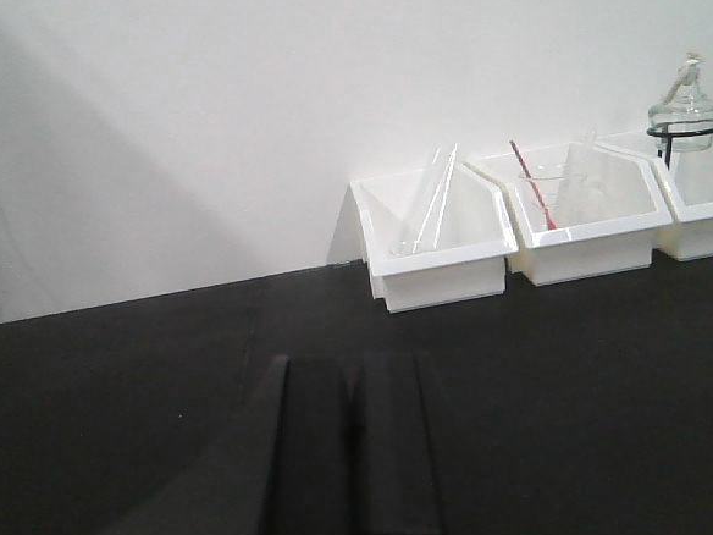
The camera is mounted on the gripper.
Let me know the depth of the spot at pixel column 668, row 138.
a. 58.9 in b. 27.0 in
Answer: b
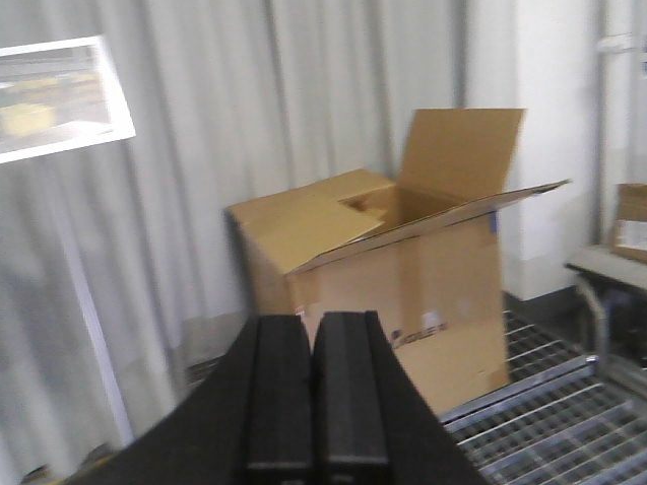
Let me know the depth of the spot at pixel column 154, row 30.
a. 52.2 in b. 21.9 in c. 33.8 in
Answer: a
